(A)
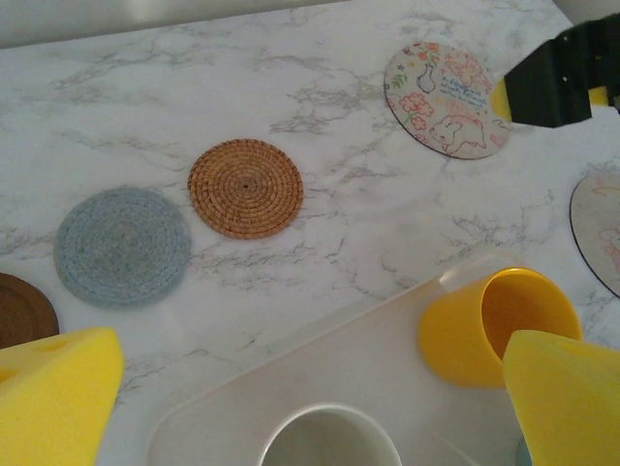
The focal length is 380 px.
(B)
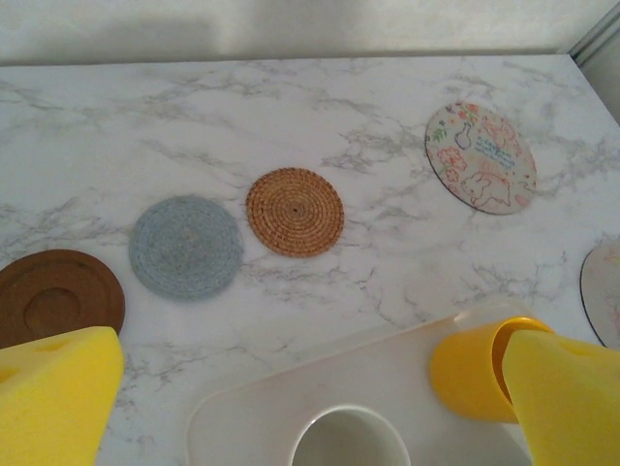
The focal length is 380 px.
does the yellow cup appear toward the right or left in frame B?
Right
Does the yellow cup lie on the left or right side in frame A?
Right
